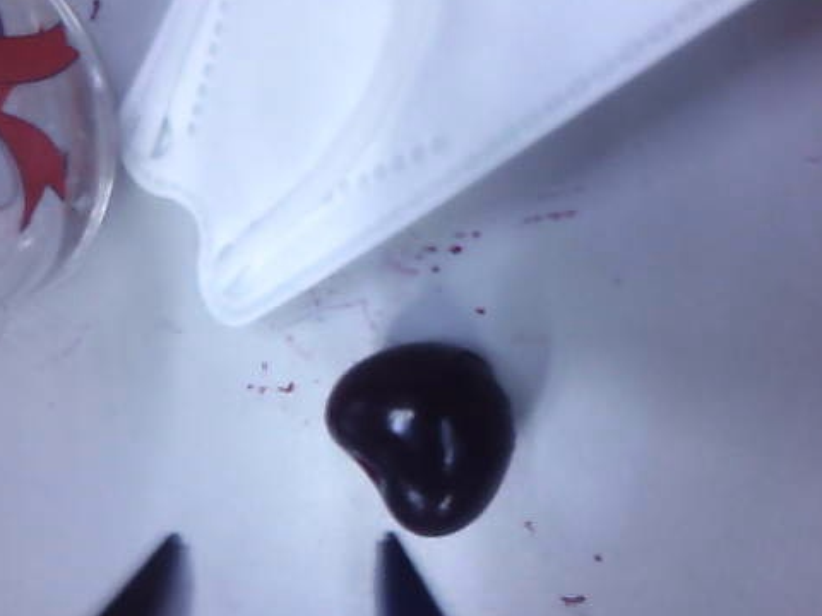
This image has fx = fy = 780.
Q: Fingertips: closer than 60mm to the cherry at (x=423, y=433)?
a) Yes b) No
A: a
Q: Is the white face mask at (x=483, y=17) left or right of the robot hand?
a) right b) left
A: a
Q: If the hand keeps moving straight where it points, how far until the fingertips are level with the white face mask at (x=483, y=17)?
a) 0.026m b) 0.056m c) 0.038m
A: c
